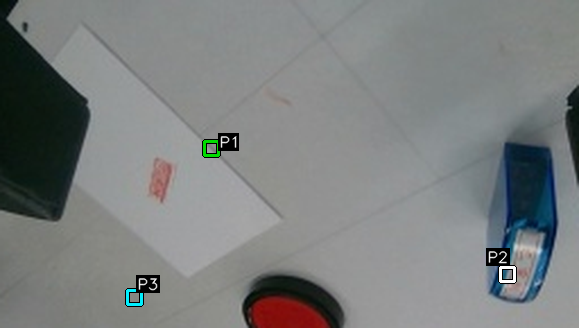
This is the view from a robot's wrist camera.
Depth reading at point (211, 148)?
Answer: About 28.1 cm
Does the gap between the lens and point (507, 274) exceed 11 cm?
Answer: Yes
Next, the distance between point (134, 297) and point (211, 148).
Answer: About 17.7 cm
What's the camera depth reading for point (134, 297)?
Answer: About 39.7 cm
